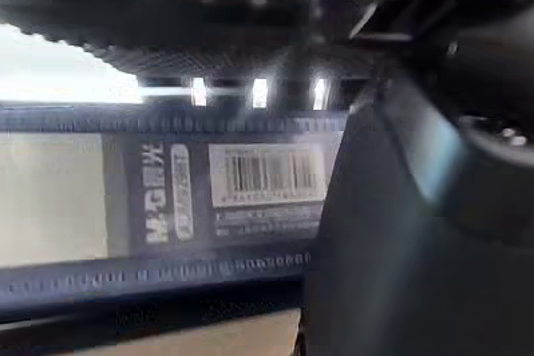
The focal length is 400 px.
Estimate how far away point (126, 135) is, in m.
0.080
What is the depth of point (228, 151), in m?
0.085
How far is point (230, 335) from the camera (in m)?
0.090
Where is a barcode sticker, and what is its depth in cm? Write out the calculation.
Position in the image: (264, 178)
Opposite edges: (266, 143), (269, 205)
Apparent span = sqrt((269 - 266)^2 + (205 - 143)^2) = 62 px
Physical span ≈ 1.3 cm
Depth = focal length * physical span / apparent span = 400 * 1.3 / 62 = 8.4 cm
